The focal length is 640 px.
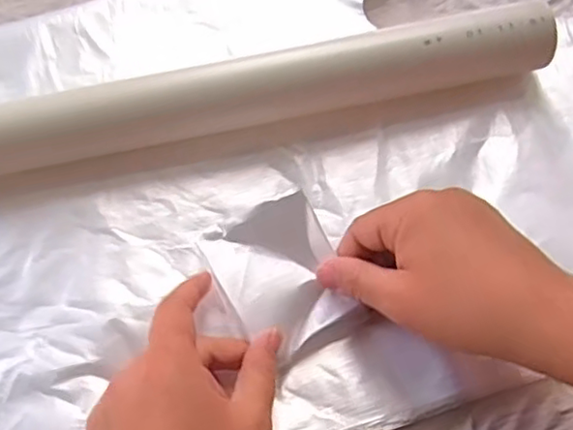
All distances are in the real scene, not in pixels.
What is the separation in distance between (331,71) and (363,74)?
1.8 centimetres

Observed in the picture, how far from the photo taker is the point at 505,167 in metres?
0.37

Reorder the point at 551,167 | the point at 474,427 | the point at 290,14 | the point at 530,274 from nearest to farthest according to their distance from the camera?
the point at 530,274 → the point at 474,427 → the point at 551,167 → the point at 290,14

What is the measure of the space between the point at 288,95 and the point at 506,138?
12.7 centimetres

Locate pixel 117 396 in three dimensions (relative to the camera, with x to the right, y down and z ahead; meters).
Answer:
(-0.072, 0.077, 0.265)

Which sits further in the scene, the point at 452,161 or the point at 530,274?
the point at 452,161

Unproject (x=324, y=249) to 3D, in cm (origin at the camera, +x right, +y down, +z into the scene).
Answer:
(2.0, 1.8, 33.4)

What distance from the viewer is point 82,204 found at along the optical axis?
0.35 m

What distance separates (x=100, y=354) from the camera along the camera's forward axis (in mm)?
317

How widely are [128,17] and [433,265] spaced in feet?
0.82

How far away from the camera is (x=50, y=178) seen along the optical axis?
0.36 m

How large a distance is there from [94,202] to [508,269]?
218 millimetres

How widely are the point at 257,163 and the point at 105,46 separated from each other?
0.12 m

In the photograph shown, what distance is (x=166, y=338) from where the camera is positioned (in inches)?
10.78

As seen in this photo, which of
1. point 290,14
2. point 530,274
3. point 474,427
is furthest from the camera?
point 290,14

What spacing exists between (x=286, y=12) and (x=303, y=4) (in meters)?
0.01

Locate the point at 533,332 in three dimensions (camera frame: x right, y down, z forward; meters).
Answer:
(0.100, 0.048, 0.265)

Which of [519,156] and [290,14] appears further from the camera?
[290,14]

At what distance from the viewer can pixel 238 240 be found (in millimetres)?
333

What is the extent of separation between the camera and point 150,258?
34.2 centimetres

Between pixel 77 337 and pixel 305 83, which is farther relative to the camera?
pixel 305 83

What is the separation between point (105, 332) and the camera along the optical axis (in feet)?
1.06

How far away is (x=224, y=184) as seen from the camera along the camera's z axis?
14.26 inches
